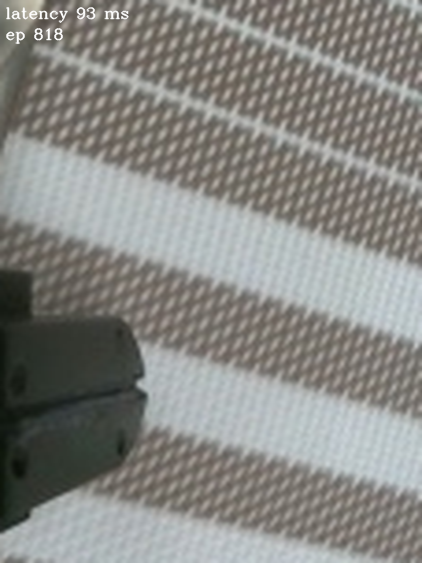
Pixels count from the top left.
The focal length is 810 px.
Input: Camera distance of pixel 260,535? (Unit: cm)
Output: I'd say 12cm.
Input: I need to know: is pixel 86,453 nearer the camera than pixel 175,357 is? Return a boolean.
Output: true
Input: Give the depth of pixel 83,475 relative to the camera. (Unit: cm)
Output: 8cm from the camera.
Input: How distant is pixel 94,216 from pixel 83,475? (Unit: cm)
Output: Somewhere around 4cm.
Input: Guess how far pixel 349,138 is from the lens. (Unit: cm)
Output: Pixel 349,138 sits about 12cm away.
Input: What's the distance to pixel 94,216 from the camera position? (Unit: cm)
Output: Estimated at 11cm.
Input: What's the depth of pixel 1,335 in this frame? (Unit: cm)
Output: I'd estimate 7cm.
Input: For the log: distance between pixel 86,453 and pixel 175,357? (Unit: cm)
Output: ~3cm
